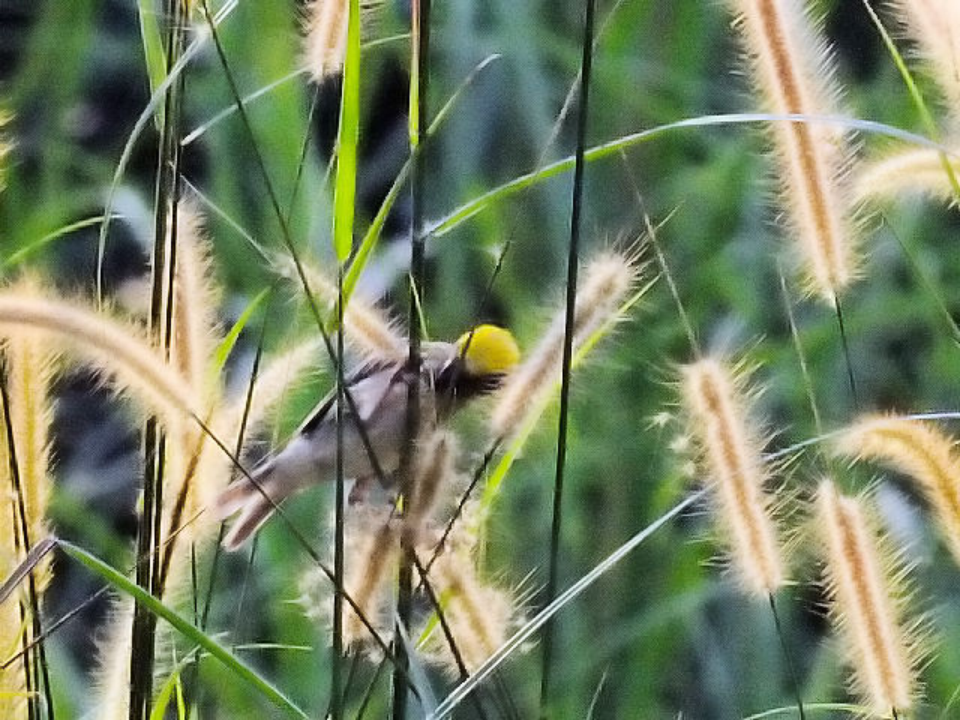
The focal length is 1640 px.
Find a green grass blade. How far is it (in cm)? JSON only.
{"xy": [653, 135], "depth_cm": 61.3}
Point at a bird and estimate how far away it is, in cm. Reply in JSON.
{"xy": [377, 423], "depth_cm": 64.9}
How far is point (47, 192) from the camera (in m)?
0.885
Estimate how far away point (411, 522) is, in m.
0.563
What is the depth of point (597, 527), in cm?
90.2
